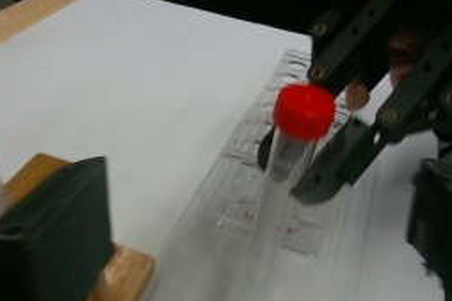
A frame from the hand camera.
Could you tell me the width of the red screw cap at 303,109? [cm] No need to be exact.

2 cm

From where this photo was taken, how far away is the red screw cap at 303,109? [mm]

130 mm

